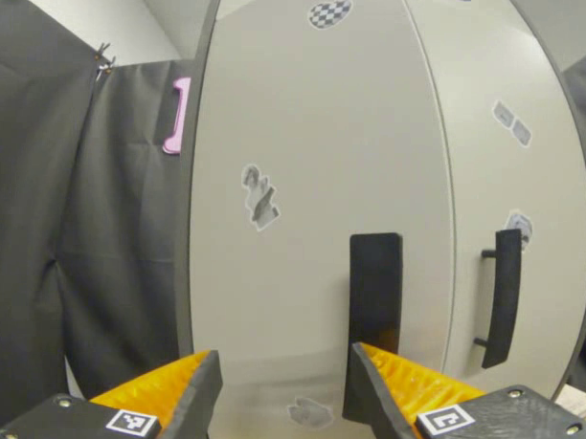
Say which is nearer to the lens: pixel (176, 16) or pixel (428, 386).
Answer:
pixel (428, 386)
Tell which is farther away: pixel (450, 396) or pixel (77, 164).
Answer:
pixel (77, 164)
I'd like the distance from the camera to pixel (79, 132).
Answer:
89.5 cm
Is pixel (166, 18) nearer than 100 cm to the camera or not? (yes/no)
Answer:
no
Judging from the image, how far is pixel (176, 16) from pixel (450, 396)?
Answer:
315.0 cm
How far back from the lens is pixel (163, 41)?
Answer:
225.3 cm
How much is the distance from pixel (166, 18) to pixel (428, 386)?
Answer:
319.3 cm
